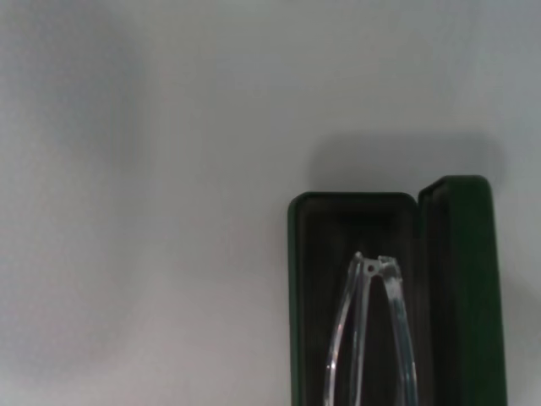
**What's the distance to pixel <420, 257> from the camera position (m)? Number only.**
0.254

**What's the distance to pixel <484, 208> from the camera position (m)? Number only.**
0.201

**What's the distance to pixel <299, 13> from the camera position (m)? Number only.**
0.280

